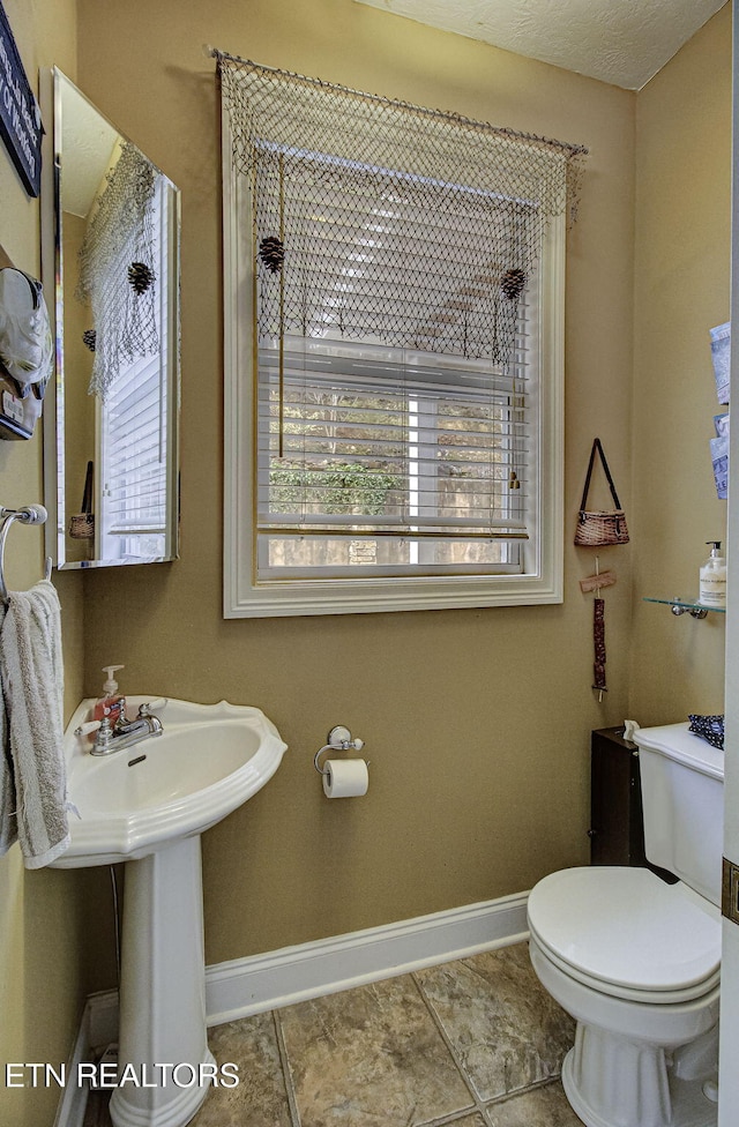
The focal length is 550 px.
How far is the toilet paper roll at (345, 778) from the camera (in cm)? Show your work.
Edge pixels: (322, 778), (368, 778)
Actual size ≈ 12.6 cm
Apparent size = 368 − 322 = 46 px
Depth = focal length × actual size ÷ apparent size = 550 × 12.6 ÷ 46 = 150.7 cm
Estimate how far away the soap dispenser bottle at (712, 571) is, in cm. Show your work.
Edge pixels: (714, 541), (712, 607)
Actual size ≈ 18.0 cm
Apparent size = √((714 − 712)² + (607 − 541)²) = 66 px
Depth = focal length × actual size ÷ apparent size = 550 × 18.0 ÷ 66 = 150.0 cm
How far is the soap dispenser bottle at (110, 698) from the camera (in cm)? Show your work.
Edge pixels: (121, 664), (113, 724)
Actual size ≈ 14.3 cm
Apparent size = √((121 − 113)² + (724 − 664)²) = 61 px
Depth = focal length × actual size ÷ apparent size = 550 × 14.3 ÷ 61 = 128.9 cm
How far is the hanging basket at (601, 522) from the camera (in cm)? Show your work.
Edge pixels: (595, 437), (612, 546)
Actual size ≈ 36.2 cm
Apparent size = √((612 − 595)² + (546 − 437)²) = 110 px
Depth = focal length × actual size ÷ apparent size = 550 × 36.2 ÷ 110 = 181.0 cm
